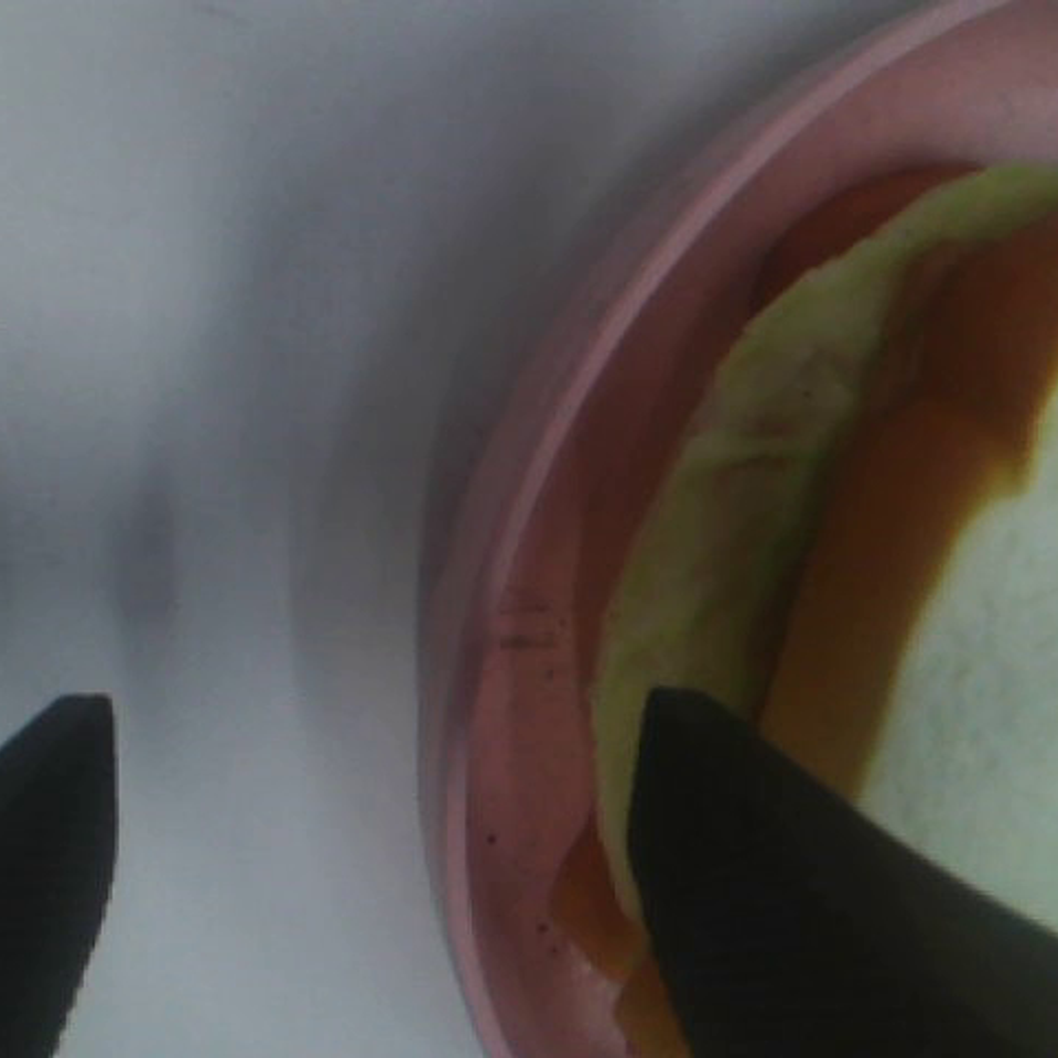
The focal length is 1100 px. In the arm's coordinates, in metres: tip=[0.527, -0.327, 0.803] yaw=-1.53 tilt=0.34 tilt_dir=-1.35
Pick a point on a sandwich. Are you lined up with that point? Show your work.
Sandwich: pixel (907, 574)
Where the gripper would land: (270, 611)
Gap right in the image ~ 0.061 m
Gap up in the image ~ 0.020 m
Image right, in the arm's axes = (cos(yaw), sin(yaw)) = (cos(-1.53), sin(-1.53)) = (0.041, -0.999)
Image up, in the arm's axes = (-sin(yaw), cos(yaw)) = (0.999, 0.041)
Move = gap right * image right + gap up * image up = 0.061 * (0.041, -0.999) + 0.020 * (0.999, 0.041) = (0.022, -0.060) m
Target = tip + move = (0.527, -0.327) + (0.022, -0.060) = (0.549, -0.387) m
Distance to move = sqrt(0.022**2 + (-0.060)**2) = 0.064 m
Lined up (within 0.02 m)? 0.064 >= 0.02, so no
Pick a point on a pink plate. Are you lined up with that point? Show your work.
Pink plate: pixel (521, 640)
Where the gripper would land: (270, 611)
Gap right in the image ~ 0.035 m
Gap up in the image ~ -0.004 m
Image right, in the arm's axes = (cos(yaw), sin(yaw)) = (cos(-1.53), sin(-1.53)) = (0.041, -0.999)
Image up, in the arm's axes = (-sin(yaw), cos(yaw)) = (0.999, 0.041)
Move = gap right * image right + gap up * image up = 0.035 * (0.041, -0.999) + (-0.004) * (0.999, 0.041) = (-0.003, -0.035) m
Target = tip + move = (0.527, -0.327) + (-0.003, -0.035) = (0.524, -0.362) m
Distance to move = sqrt((-0.003)**2 + (-0.035)**2) = 0.035 m
Lined up (within 0.02 m)? 0.035 >= 0.02, so no
